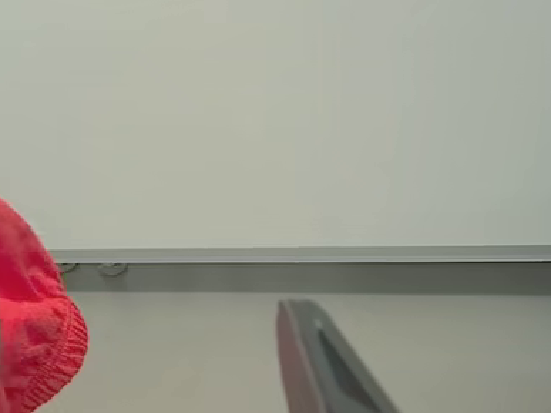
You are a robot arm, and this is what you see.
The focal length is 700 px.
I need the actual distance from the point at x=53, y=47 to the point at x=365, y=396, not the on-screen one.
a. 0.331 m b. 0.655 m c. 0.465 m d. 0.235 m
b

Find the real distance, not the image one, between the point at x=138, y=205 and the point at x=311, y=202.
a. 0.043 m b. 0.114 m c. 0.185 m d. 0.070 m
c

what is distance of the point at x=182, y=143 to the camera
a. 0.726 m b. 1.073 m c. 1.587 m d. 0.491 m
a

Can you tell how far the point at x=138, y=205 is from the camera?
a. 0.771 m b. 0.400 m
a

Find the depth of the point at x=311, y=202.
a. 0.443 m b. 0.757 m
b

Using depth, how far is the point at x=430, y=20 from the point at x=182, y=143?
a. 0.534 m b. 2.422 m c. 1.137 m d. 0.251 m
d

